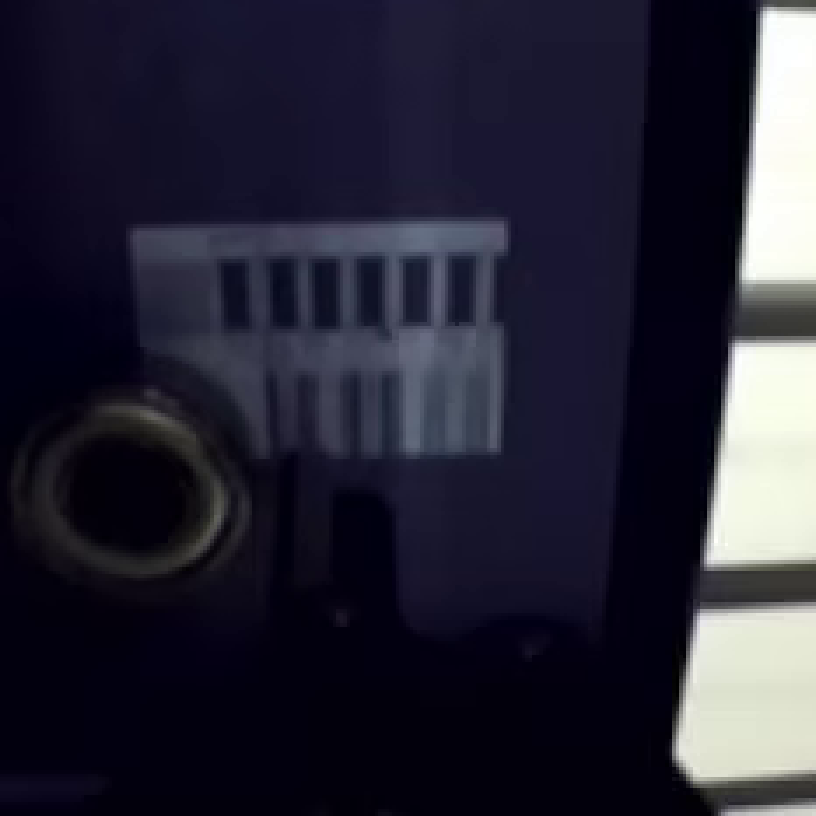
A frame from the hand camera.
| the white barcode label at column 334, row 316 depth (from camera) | 0.18 m |
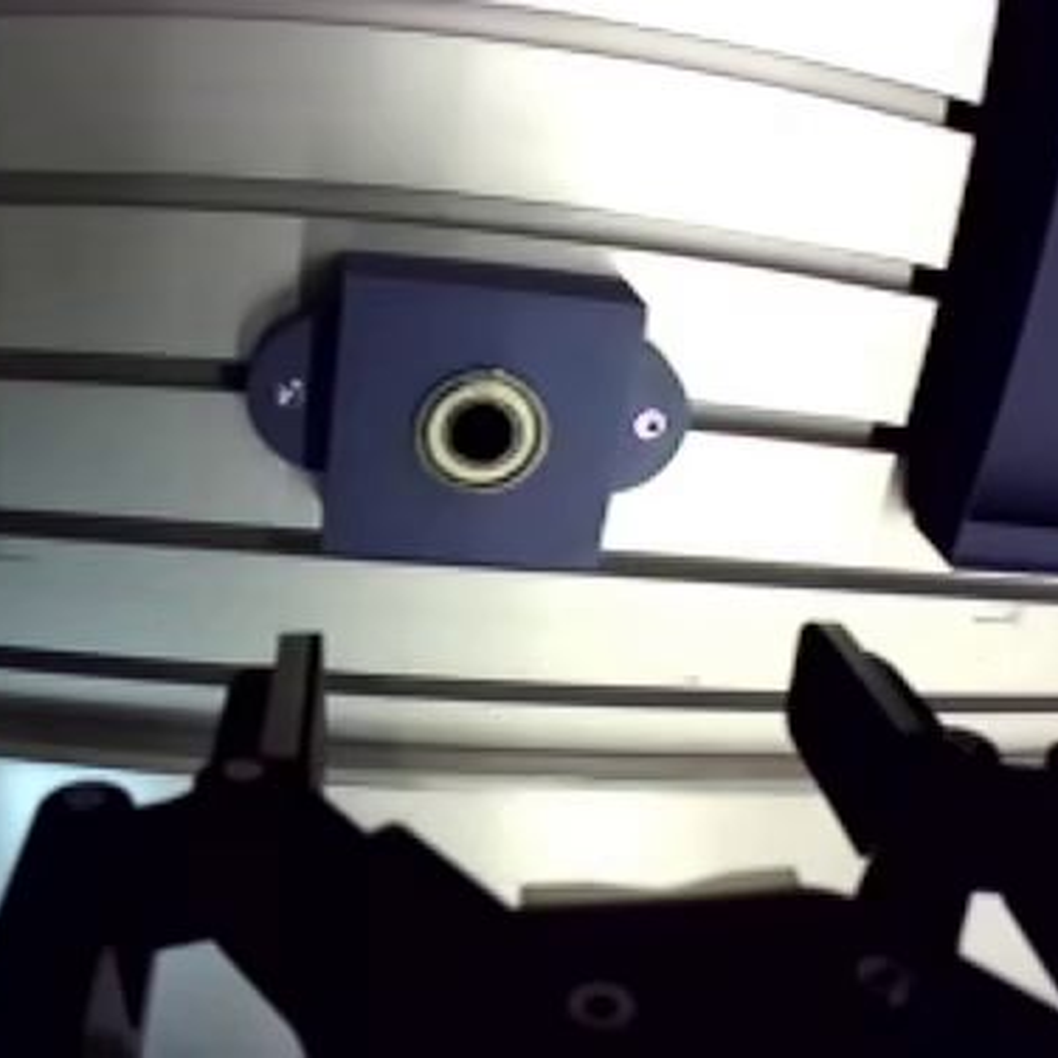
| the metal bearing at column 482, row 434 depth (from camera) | 0.27 m |
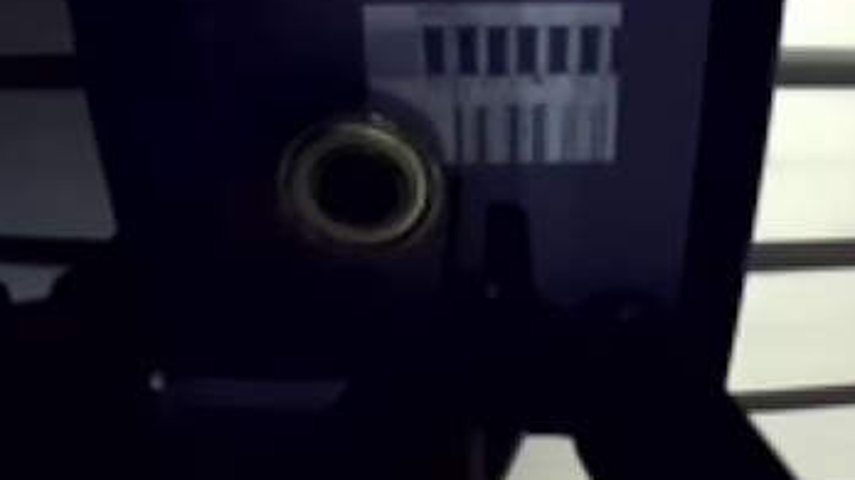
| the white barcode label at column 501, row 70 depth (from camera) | 0.19 m |
